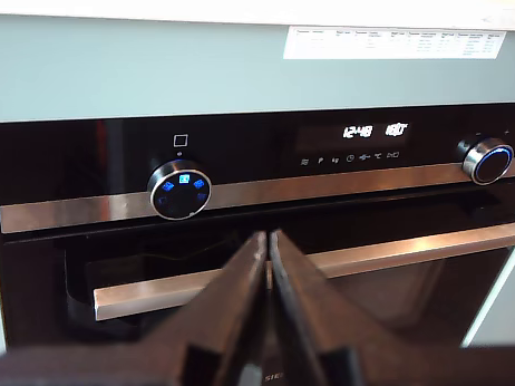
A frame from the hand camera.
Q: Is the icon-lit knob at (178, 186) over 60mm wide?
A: No.
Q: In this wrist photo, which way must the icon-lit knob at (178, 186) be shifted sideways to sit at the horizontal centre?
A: Right.
